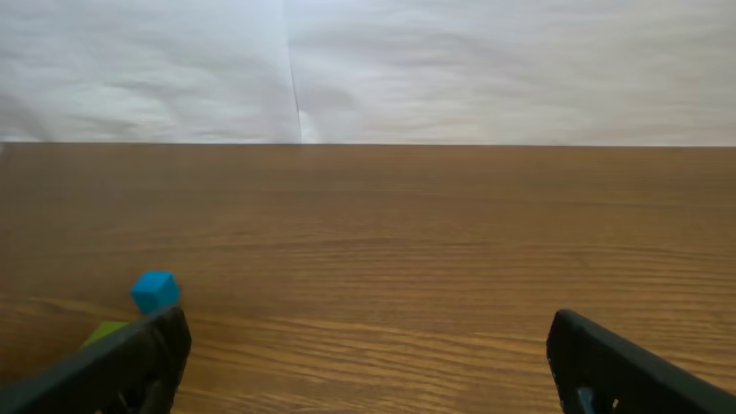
depth reading for the surface at (22, 367): 299 mm
depth of the surface at (656, 148): 565 mm
the surface at (689, 61) z-depth: 501 mm
